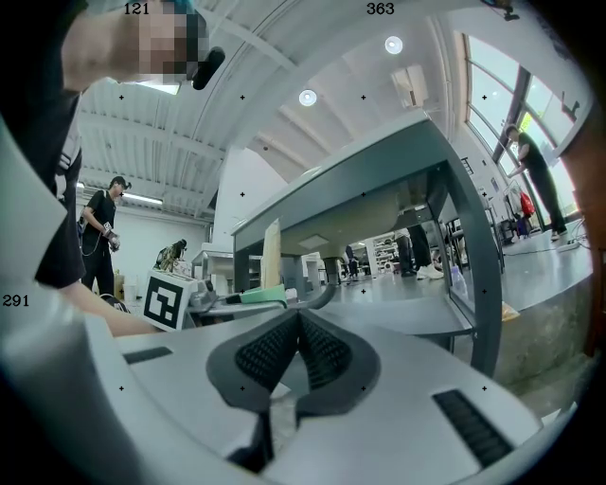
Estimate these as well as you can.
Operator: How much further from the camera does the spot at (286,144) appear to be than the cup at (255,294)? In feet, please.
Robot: 17.3 ft
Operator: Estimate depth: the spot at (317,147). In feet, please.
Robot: 18.6 ft
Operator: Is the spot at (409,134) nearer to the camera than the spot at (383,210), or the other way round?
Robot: The spot at (409,134)
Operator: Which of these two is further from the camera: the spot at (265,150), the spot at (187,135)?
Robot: The spot at (265,150)
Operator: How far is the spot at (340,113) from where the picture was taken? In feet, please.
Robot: 13.2 ft
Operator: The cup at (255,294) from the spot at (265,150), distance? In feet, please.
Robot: 22.3 ft
